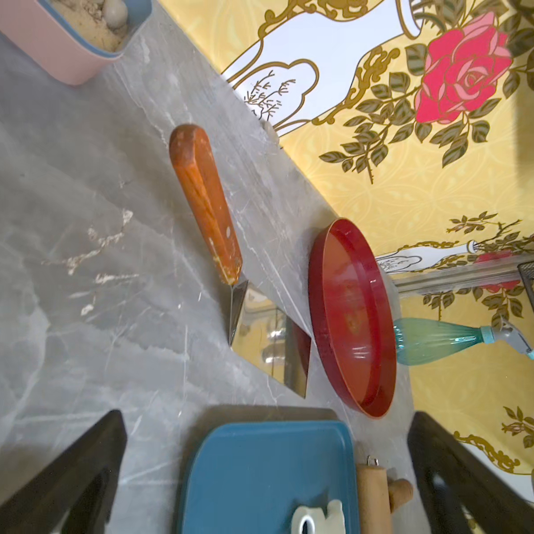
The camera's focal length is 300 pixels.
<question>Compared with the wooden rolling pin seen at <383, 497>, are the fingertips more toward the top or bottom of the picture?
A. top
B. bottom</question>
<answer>A. top</answer>
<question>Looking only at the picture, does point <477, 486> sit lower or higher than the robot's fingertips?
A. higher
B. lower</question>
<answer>B. lower</answer>
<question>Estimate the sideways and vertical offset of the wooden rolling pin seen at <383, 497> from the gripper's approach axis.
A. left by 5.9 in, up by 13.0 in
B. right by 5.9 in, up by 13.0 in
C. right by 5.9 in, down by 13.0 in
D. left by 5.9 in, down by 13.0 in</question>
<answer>C. right by 5.9 in, down by 13.0 in</answer>
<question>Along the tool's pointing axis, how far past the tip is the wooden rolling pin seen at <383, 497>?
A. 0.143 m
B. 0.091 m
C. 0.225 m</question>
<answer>A. 0.143 m</answer>
